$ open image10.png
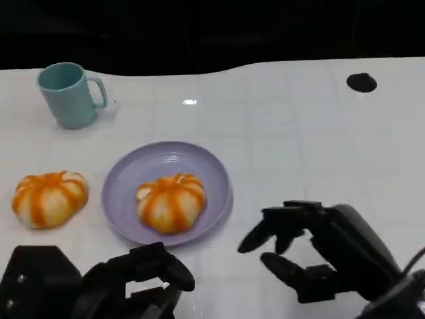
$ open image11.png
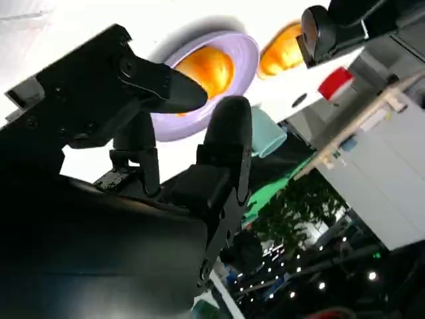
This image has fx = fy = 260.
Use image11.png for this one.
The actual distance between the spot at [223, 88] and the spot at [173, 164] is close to 27 cm.
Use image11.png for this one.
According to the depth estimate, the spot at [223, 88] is 33 cm from the camera.
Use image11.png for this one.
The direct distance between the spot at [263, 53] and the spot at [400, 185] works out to 226 cm.
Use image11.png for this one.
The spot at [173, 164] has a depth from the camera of 56 cm.
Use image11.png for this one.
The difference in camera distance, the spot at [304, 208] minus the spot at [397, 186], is 180 cm.
